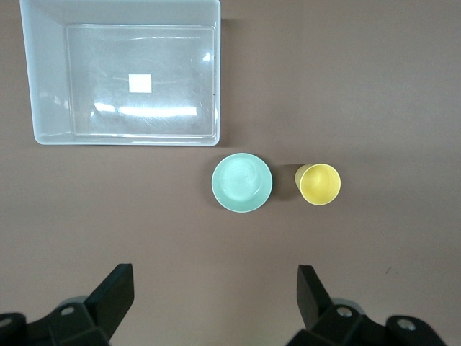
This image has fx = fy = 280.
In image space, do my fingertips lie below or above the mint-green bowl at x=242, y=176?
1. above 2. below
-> 2
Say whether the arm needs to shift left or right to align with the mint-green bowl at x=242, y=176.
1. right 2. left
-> 1
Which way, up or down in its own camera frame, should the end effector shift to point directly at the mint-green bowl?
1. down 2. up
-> 2
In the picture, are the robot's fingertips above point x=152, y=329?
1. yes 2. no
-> 1
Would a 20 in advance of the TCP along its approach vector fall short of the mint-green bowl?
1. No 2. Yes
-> 1
